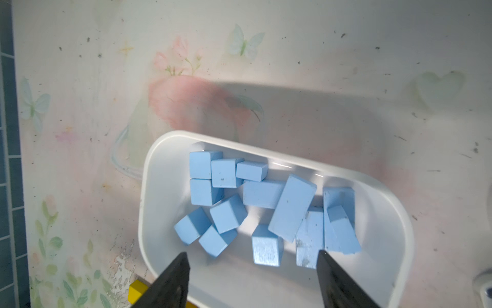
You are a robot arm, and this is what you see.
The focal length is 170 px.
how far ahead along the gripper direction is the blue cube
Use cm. About 6.7 cm
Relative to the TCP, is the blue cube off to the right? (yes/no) Yes
